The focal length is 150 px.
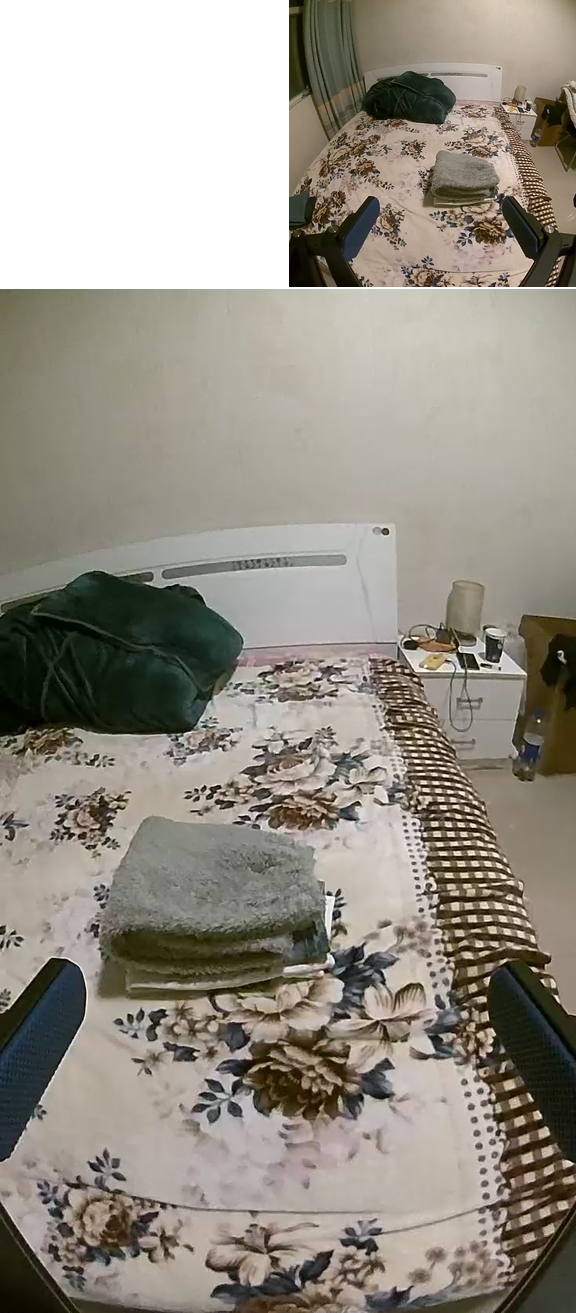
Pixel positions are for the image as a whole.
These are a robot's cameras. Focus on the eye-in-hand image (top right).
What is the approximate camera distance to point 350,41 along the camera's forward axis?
1495 mm

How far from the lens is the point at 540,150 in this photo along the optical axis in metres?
1.814

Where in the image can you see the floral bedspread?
[395, 163]

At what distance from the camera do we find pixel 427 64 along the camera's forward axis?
1.845 metres

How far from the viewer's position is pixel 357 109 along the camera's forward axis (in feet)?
6.817

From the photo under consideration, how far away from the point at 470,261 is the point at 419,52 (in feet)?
7.098

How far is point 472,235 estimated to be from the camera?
19.72 inches

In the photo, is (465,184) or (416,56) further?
(416,56)

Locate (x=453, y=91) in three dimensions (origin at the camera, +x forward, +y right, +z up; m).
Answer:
(1.970, 0.285, 0.734)

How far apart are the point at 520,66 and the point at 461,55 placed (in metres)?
0.837

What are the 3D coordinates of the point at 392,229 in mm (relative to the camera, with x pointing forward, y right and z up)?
(543, -173, -366)

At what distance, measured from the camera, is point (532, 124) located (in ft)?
5.632

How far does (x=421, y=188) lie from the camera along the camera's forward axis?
2.354ft

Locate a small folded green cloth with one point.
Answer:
[296,211]

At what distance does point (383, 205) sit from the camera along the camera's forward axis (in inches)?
25.47

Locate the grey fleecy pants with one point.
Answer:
(463, 178)

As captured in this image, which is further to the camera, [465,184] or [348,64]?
[348,64]

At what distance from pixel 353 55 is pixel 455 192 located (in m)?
2.277

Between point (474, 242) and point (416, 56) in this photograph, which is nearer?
point (474, 242)

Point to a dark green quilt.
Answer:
(409,97)

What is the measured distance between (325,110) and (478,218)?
1.925 meters
